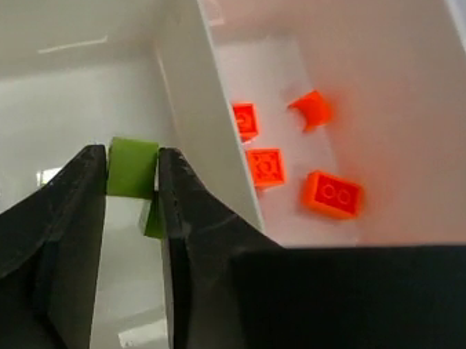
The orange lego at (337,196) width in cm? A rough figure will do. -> 2 cm
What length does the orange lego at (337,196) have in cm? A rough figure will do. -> 3 cm
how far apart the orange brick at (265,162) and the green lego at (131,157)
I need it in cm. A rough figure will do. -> 11 cm
